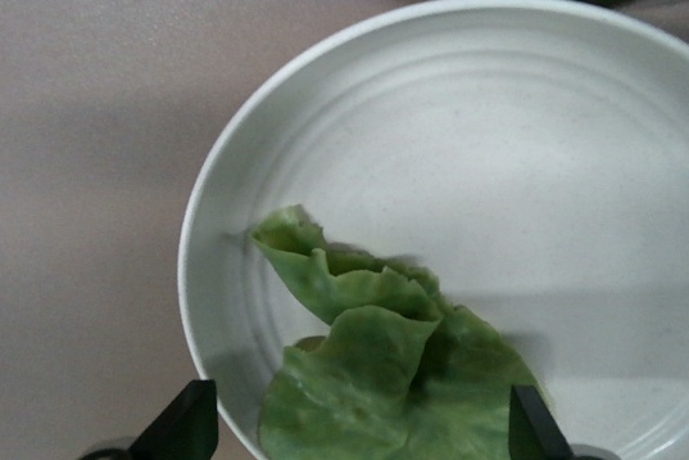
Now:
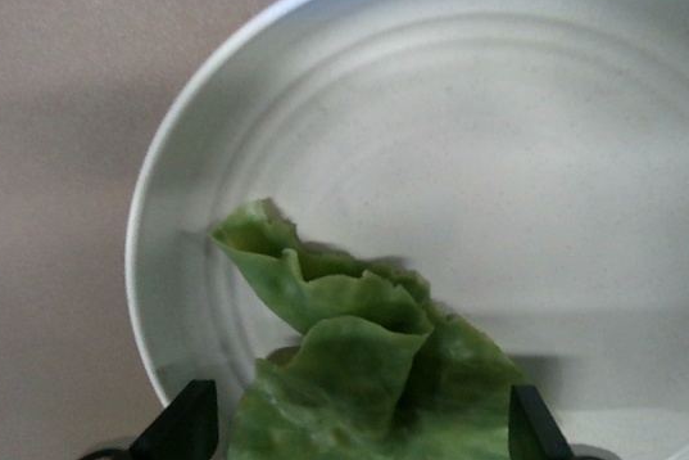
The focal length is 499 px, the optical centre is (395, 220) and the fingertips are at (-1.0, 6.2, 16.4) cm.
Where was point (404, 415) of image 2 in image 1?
[416, 396]
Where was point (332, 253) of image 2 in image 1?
[354, 252]
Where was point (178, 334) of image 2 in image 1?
[218, 325]
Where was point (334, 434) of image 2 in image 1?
[354, 413]
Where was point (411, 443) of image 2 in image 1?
[422, 421]
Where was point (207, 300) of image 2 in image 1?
[243, 294]
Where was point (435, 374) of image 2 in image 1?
[444, 357]
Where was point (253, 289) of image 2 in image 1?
[285, 284]
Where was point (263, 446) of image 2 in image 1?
[291, 424]
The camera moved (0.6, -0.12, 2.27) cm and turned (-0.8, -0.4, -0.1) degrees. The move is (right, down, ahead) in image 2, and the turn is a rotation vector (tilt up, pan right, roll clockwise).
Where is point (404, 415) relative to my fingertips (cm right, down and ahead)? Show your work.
Match in image 1: (416, 396)
Lens distortion: small
Without the rotation = (416, 396) rotated by (0.8, 0.4, 0.1) degrees = (419, 388)
Shift in y = 388 - 415 = -27 px
Pixels from centre = 388 - 220 = 168 px
Depth = (focal length · move down - pixels from centre · move ahead) / shift = (499 · (-0.12) - 168 · 2.27) / (-27) = (-59.88 - 381.36) / (-27) = -441.24 / (-27) = 16.3 cm
Right of the camera = (x - centre x) · depth / focal length = (404 - 395) · 16.3 / 499 = 0.3 cm
Down from the camera = (y - centre y) · depth / focal length = (415 - 220) · 16.3 / 499 = 6.4 cm
Offset = (right, down, depth) - fingertips = (0.3, 6.4, 16.3) - (-1.0, 6.2, 16.4) = (1.3, 0.2, -0.1) cm
Is that point where the fingertips would close? yes
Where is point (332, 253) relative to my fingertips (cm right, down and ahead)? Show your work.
Match in image 1: (354, 252)
Lens distortion: small
Without the rotation = (354, 252) rotated by (0.8, 0.4, 0.1) degrees = (357, 245)
Shift in x = 357 - 332 = 25 px
Pixels from centre = 357 - 395 = -38 px
Depth = (focal length · move right - pixels from centre · move ahead) / shift = (499 · 0.6 - (-38) · 2.27) / 25 = (299.4 - (-86.26)) / 25 = 385.66 / 25 = 15.4 cm
Right of the camera = (x - centre x) · depth / focal length = (332 - 395) · 15.4 / 499 = -1.9 cm
Down from the camera = (y - centre y) · depth / focal length = (253 - 220) · 15.4 / 499 = 1.0 cm
Offset = (right, down, depth) - fingertips = (-1.9, 1.0, 15.4) - (-1.0, 6.2, 16.4) = (-0.9, -5.2, -1.0) cm
Is that point where the fingertips would close? no
